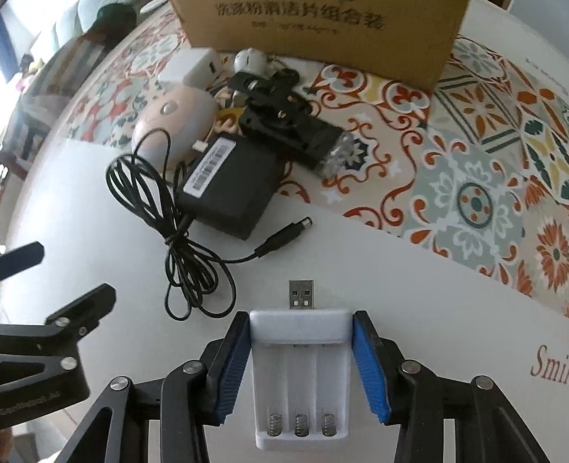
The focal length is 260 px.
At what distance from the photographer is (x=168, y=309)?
5.33 inches

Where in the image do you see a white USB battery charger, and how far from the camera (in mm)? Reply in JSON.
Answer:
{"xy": [300, 388], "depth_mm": 103}

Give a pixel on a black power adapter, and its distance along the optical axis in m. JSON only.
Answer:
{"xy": [230, 186], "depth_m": 0.128}

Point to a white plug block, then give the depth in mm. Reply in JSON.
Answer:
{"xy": [195, 68], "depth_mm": 170}

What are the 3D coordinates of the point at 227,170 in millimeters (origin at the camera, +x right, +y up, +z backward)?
(-30, 32, -130)

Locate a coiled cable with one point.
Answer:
(180, 232)

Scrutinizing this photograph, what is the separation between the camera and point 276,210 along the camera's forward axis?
152 millimetres

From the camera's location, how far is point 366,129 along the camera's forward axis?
0.159 meters

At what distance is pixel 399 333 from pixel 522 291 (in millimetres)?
97

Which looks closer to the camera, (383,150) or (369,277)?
(369,277)

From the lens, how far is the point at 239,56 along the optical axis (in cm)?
16.4

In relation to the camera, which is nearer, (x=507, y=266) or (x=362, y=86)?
(x=507, y=266)

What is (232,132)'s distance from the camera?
0.155 meters

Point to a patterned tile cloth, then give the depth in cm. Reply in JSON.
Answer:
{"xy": [486, 173], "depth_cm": 13.9}

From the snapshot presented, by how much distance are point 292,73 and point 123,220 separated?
17.2cm

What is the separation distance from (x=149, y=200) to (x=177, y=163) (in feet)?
0.098

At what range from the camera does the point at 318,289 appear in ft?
0.446

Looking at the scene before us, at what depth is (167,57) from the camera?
229 mm

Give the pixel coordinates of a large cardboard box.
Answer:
(318, 14)

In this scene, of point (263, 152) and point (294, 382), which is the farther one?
point (263, 152)

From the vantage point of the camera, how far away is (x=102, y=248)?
16.7 cm

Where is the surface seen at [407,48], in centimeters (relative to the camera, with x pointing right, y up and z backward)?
(8.1, 12.9, -13.0)

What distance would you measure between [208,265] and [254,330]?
5.0 centimetres
